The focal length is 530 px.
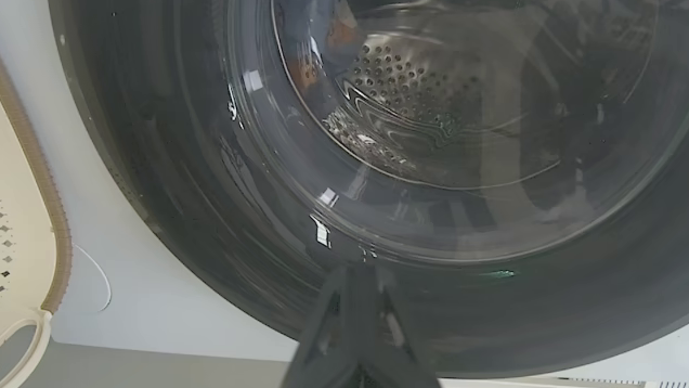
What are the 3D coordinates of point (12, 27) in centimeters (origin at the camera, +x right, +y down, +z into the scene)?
(-23.1, -11.6, 37.6)

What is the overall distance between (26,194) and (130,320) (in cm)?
16.7

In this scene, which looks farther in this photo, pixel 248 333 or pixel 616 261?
pixel 248 333

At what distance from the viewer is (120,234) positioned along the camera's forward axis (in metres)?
0.467

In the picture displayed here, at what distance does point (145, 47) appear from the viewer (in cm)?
32.5

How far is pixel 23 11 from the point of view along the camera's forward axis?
368 millimetres

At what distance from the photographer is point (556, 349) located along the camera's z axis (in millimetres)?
371

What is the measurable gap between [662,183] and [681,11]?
0.337 feet

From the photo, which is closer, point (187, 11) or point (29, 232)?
point (187, 11)

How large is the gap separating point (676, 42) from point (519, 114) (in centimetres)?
10.5

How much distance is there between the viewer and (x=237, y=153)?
1.230ft

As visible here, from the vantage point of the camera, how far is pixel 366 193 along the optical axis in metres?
0.413

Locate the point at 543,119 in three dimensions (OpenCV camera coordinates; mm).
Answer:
(139, -52, 362)

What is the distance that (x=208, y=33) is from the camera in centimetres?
33.0

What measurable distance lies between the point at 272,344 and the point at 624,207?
1.104ft

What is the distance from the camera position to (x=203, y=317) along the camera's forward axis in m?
0.511

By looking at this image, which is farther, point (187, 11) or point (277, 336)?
point (277, 336)

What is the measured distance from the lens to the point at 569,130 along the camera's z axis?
35.5 cm

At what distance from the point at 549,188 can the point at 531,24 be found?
115mm

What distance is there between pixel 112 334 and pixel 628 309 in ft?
1.569

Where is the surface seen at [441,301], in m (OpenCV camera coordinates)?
(0.073, 0.081, 0.398)
